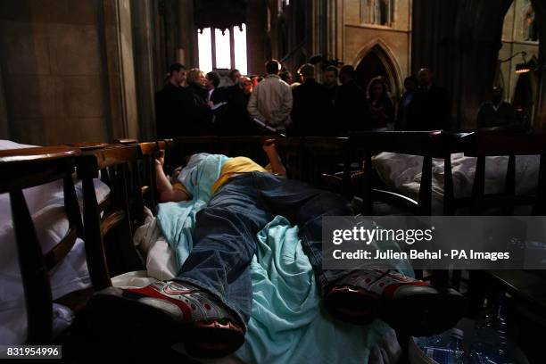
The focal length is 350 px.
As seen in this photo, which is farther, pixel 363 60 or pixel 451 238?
pixel 363 60

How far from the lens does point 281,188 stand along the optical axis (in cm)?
218

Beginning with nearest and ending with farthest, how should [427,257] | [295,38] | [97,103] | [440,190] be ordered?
[427,257] < [440,190] < [97,103] < [295,38]

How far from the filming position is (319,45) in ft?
37.3

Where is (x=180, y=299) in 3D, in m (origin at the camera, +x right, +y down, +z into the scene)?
(-0.27, 0.34, 1.00)

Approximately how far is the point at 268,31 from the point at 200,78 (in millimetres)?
18279

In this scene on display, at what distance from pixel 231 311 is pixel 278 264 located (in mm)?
467

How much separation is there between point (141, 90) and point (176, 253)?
3.64 m

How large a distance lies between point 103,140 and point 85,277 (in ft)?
8.82

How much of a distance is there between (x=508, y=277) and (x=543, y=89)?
16.7 ft

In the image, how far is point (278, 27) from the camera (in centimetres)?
1781

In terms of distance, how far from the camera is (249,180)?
228 cm

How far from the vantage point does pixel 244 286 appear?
1286mm

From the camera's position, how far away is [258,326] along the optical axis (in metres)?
1.17

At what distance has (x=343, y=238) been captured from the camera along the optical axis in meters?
1.54

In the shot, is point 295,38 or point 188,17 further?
point 295,38

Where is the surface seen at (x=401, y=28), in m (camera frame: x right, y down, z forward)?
(5.41, -6.46, 14.48)

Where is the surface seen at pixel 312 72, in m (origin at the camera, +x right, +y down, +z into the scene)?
(0.46, -1.26, 3.97)

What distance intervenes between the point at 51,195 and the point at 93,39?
2707 millimetres

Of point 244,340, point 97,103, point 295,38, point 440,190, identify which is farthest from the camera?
point 295,38

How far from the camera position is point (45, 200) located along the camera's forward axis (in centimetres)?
116

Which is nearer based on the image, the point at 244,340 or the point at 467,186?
the point at 244,340

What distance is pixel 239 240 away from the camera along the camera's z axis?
5.13 ft
